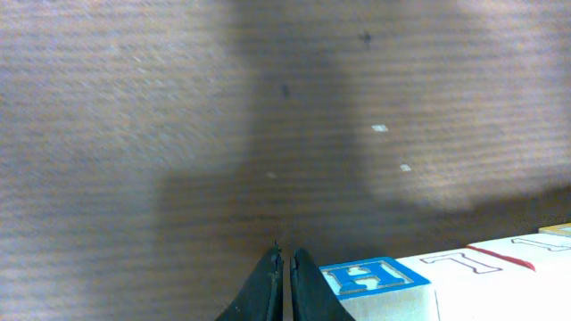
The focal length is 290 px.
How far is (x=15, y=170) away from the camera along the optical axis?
3.72 inches

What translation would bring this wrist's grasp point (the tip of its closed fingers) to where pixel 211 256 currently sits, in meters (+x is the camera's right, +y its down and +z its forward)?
(-0.025, -0.001, 0.004)

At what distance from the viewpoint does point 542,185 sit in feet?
0.373

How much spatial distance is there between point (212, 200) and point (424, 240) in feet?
0.258

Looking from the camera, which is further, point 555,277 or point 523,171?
point 523,171

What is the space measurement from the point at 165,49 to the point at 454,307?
0.127m

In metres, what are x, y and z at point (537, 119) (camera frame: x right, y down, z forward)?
(0.101, -0.017, 0.116)

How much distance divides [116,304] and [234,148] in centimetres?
6.5

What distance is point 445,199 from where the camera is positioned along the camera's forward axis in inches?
4.30

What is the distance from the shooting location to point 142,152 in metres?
0.099

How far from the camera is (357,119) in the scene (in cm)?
10.8

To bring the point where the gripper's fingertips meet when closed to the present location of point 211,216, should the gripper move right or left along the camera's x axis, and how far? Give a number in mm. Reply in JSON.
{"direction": "left", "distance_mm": 25}

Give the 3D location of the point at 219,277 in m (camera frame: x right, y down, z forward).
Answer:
(-0.023, 0.040, 0.099)

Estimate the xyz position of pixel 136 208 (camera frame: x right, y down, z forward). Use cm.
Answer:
(-5.1, 1.6, 9.8)

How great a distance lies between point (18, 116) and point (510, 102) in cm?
18.1

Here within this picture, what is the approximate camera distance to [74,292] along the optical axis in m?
0.094

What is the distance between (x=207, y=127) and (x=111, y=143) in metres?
0.033

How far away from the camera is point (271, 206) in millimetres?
102

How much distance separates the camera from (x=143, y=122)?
0.100 metres

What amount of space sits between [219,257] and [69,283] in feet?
0.160

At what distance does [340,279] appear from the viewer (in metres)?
0.092

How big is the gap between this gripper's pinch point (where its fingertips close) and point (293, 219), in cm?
1.5

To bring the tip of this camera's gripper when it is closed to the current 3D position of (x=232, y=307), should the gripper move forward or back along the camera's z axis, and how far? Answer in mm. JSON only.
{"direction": "back", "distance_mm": 37}
